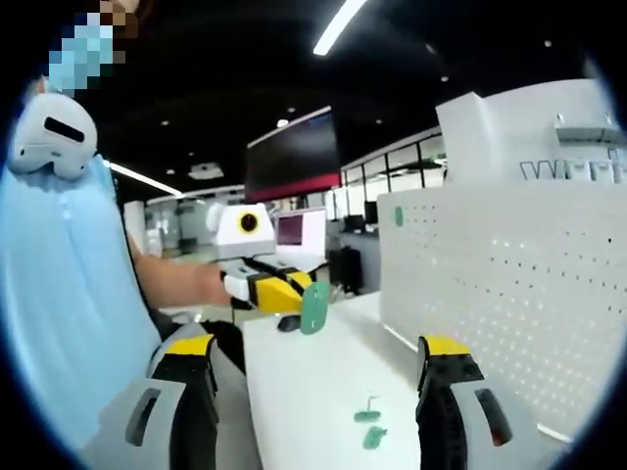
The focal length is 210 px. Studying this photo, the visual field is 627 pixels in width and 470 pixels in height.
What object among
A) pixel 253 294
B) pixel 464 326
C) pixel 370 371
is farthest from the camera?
pixel 370 371

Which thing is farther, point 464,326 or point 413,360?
point 413,360

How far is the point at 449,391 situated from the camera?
0.165ft

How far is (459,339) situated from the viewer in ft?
0.948

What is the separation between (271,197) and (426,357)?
94.2cm

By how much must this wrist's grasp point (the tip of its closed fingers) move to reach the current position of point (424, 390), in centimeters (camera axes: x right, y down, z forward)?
(3.3, 0.7, -6.6)

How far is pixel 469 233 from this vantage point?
0.270m

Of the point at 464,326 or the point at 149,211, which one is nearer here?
the point at 464,326

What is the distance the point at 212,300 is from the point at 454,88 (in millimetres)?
3159

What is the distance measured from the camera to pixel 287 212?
3.504 ft

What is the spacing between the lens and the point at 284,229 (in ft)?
3.500

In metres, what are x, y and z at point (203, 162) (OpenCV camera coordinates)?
(-2.419, -1.683, 3.658)

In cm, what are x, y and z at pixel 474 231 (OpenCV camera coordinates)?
(24.8, -1.6, 26.0)

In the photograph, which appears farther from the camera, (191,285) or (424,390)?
(191,285)

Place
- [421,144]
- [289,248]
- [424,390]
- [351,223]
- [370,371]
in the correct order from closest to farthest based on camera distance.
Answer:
[424,390] → [370,371] → [289,248] → [351,223] → [421,144]

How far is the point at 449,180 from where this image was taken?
7.476 feet

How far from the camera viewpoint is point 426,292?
0.379 metres

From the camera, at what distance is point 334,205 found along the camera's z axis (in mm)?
4984

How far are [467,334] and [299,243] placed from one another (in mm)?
820

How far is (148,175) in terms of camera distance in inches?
136.47

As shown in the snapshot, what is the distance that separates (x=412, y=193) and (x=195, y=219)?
17.297 feet

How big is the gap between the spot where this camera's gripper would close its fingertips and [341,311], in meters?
0.576

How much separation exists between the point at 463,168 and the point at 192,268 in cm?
285.4

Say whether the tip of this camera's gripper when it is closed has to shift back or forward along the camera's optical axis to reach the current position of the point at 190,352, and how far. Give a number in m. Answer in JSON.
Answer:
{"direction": "back", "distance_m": 0.053}

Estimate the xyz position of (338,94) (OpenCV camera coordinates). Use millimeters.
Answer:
(267, -1931, 2207)

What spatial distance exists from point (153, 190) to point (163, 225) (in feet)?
3.111

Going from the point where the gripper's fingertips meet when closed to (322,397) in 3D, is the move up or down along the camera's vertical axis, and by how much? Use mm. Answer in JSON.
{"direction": "down", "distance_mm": 241}
